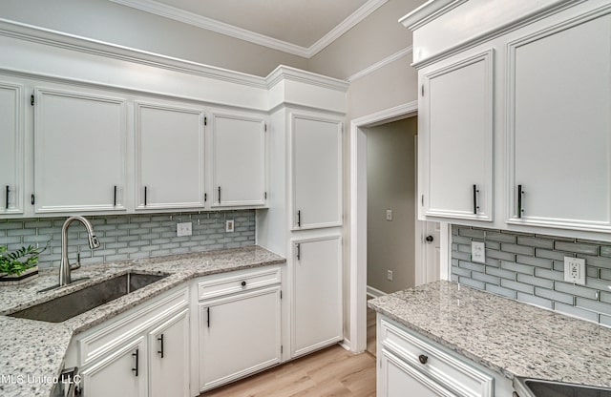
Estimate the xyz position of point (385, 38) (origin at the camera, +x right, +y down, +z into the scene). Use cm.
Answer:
(63, -127, 228)

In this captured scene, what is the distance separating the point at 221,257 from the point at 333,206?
1.08m

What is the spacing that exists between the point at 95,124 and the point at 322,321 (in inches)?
92.8

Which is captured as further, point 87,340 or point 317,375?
point 317,375

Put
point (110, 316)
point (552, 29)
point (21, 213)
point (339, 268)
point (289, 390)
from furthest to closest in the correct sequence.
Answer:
point (339, 268), point (289, 390), point (21, 213), point (110, 316), point (552, 29)

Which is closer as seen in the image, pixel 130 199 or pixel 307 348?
pixel 130 199

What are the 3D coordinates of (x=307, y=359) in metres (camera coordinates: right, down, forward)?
(0.02, 1.44, 2.57)

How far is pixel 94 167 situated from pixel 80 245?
61 centimetres

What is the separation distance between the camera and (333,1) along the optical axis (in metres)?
2.39

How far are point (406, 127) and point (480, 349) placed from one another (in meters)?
2.87

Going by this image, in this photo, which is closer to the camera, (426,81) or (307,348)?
(426,81)

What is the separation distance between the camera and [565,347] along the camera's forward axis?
1.07 metres

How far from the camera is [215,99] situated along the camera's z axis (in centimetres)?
235

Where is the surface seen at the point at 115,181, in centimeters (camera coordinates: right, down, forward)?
(-133, -12, 202)

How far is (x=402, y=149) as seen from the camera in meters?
3.51

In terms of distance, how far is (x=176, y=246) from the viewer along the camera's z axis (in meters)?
2.48

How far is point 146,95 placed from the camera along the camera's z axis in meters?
2.12

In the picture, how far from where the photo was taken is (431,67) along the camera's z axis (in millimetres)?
1574

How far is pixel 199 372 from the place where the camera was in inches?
80.9

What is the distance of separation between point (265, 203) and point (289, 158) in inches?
19.5

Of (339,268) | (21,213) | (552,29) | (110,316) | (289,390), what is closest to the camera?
(552,29)

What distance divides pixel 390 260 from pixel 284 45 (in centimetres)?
281

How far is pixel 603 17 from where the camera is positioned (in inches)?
40.1
